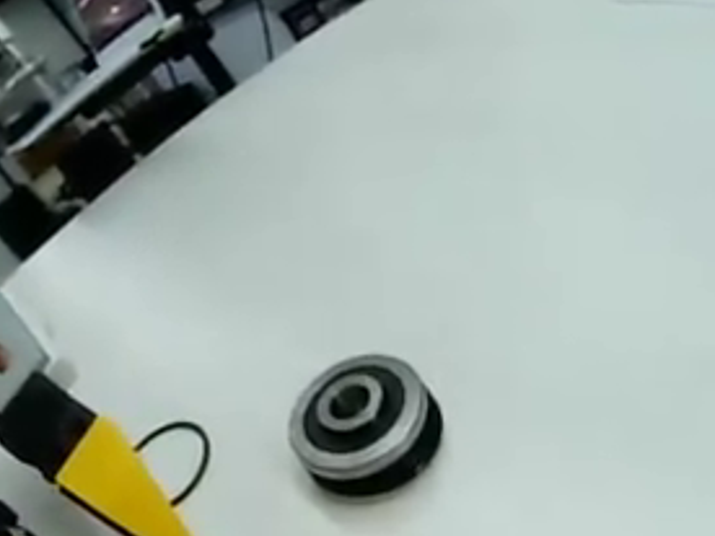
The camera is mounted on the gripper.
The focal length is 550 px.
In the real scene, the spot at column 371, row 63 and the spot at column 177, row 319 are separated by 33.0 cm, point to point.
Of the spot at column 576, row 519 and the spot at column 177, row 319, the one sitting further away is the spot at column 177, row 319.
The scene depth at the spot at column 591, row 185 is 22.4 cm.
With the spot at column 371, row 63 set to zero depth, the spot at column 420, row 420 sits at -34.6 cm.
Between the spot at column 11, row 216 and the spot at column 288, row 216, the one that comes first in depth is the spot at column 288, row 216.
